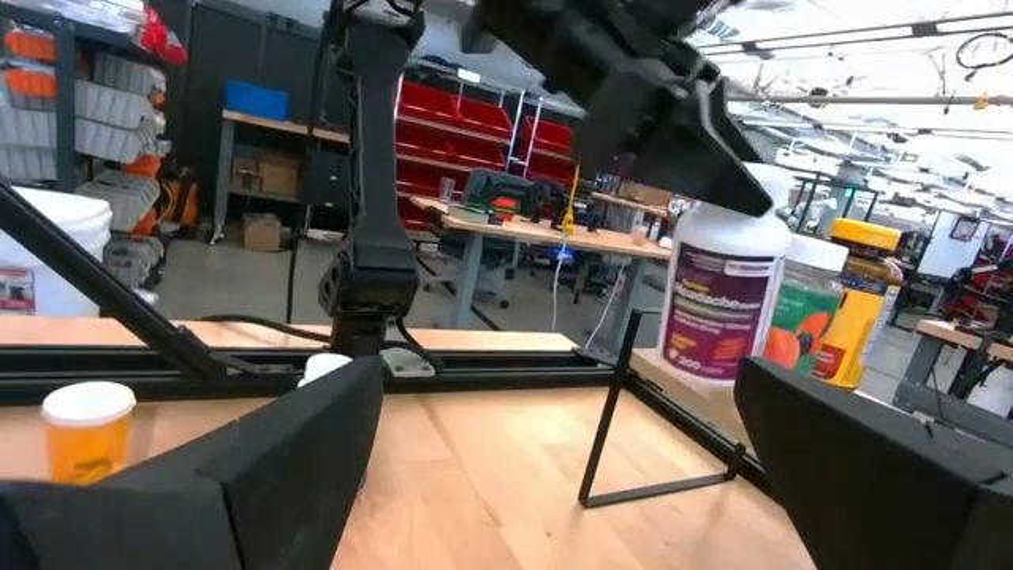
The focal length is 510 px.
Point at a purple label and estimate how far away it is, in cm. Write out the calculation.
Pixel: (716, 319)
Edge pixels: (668, 304), (767, 322)
Size in pixels = √((767 - 668)² + (322 - 304)²) = 101 px
Actual size ≈ 6.5 cm
Distance = focal length × actual size / size in pixels = 510 × 6.5 / 101 = 32.8 cm
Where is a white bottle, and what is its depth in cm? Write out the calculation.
Pixel: (730, 244)
Edge pixels: (671, 257), (778, 283)
Size in pixels = √((778 - 671)² + (283 - 257)²) = 110 px
Actual size ≈ 6.9 cm
Distance = focal length × actual size / size in pixels = 510 × 6.9 / 110 = 32.0 cm
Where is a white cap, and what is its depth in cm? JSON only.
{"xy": [86, 404], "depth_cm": 31.9}
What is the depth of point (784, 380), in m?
0.090
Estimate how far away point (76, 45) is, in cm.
190.5
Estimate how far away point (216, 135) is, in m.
3.499
